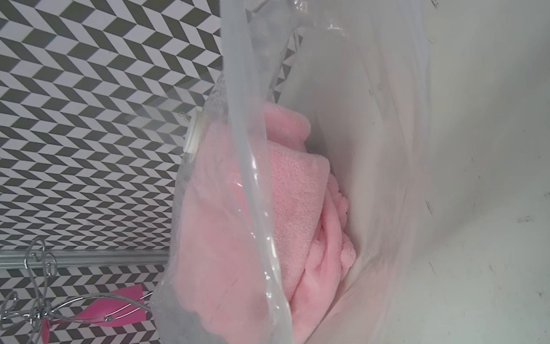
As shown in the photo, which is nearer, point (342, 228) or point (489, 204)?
point (489, 204)

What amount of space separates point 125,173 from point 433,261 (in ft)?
2.032

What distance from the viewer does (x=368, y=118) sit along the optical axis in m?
0.261

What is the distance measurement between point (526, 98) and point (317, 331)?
10.27 inches

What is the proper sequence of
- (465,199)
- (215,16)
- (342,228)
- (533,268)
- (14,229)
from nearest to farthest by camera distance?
(533,268)
(465,199)
(342,228)
(215,16)
(14,229)

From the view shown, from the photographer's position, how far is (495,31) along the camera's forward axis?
16.0cm

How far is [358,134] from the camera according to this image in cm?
27.1

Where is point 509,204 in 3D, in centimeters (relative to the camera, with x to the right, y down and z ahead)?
(12.7, 1.6, 13.7)

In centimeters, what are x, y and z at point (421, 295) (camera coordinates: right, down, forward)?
(10.3, 8.1, 18.3)

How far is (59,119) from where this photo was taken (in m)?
0.530

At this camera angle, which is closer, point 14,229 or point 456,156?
point 456,156

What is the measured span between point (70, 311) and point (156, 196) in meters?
0.355

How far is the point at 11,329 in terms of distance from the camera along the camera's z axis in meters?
0.747

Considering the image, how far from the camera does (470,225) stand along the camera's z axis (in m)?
0.157

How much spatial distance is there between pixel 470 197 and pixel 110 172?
64.6cm

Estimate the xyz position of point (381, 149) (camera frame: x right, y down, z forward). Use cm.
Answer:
(9.2, -1.7, 24.1)

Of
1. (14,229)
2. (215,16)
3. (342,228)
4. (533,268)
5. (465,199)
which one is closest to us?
(533,268)

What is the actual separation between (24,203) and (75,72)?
35.0 centimetres

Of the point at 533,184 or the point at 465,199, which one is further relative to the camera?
the point at 465,199

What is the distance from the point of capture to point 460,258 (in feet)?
0.526

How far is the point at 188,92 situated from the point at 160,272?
0.570 meters

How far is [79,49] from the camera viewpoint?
0.449 metres

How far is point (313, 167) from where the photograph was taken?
0.799 feet
